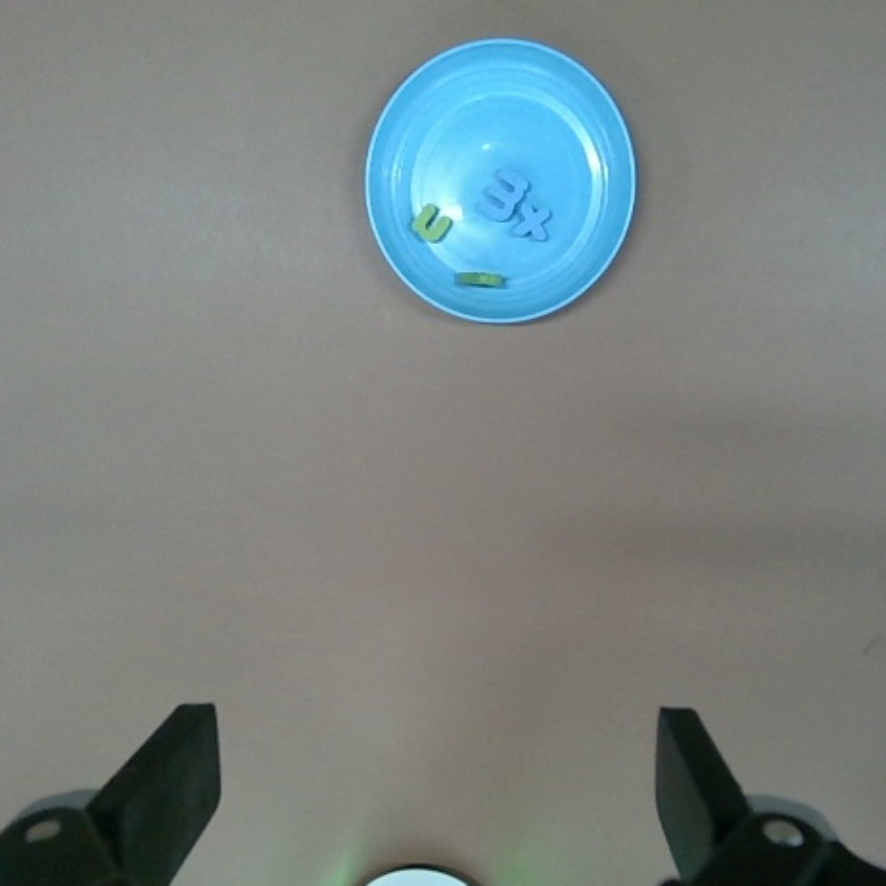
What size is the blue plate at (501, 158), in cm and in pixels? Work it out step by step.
Physical size ~ 19.9 cm
Edges: (501, 39), (501, 321)
Size in the image = 321 - 39 = 282 px
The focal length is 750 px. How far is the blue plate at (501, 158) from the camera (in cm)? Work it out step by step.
Depth = focal length * physical size / size in the image = 750 * 19.9 / 282 = 52.9 cm
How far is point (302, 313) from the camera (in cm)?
59.5
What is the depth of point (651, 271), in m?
0.580
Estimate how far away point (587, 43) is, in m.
0.547
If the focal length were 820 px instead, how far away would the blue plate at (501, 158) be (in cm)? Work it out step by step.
Depth = focal length * physical size / size in the image = 820 * 19.9 / 282 = 57.9 cm
